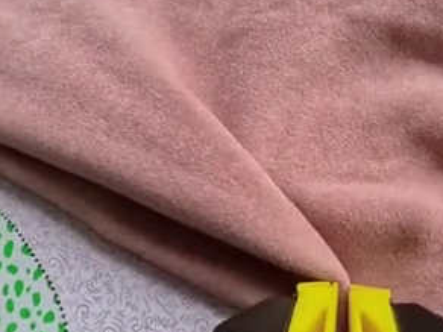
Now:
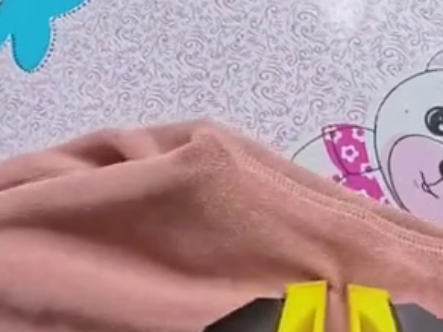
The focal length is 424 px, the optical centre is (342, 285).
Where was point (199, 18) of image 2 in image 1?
out of view
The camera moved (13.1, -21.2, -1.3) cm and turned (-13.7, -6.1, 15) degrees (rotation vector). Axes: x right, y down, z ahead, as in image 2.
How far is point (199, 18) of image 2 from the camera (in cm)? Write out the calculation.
In image 1: out of view, so can't triangulate
Estimated depth ~ 21.6 cm
